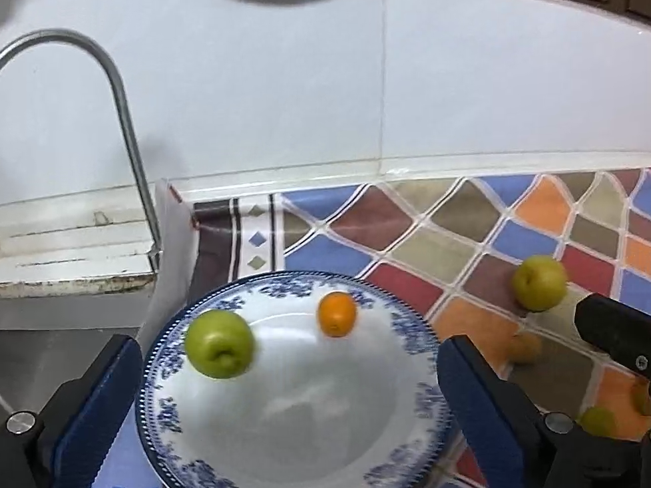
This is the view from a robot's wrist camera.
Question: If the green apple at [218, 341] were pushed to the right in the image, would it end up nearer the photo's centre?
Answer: Yes.

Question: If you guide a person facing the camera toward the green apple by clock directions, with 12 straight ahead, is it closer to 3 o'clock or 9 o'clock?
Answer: 3 o'clock.

